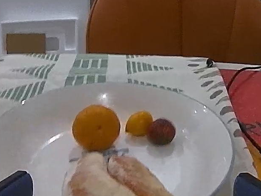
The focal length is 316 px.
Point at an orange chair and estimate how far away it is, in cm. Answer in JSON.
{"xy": [182, 14], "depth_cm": 79.0}
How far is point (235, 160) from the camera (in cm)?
25.6
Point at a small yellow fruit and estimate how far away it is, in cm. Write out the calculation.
Position in the image: (138, 123)
Edges: (132, 136), (144, 110)
Span in the image = √((144 - 132)² + (136 - 110)²) = 29 px
Physical span ≈ 2.8 cm
Depth = focal length × physical span / span in the image = 316 × 2.8 / 29 = 30.5 cm
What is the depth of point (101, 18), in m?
0.706
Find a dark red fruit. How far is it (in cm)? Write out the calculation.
Position in the image: (161, 131)
Edges: (153, 144), (169, 120)
Span in the image = √((169 - 153)² + (144 - 120)²) = 29 px
Physical span ≈ 2.8 cm
Depth = focal length × physical span / span in the image = 316 × 2.8 / 29 = 30.5 cm
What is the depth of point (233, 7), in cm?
76.2
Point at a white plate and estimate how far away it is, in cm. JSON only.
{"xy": [211, 132], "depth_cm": 27.0}
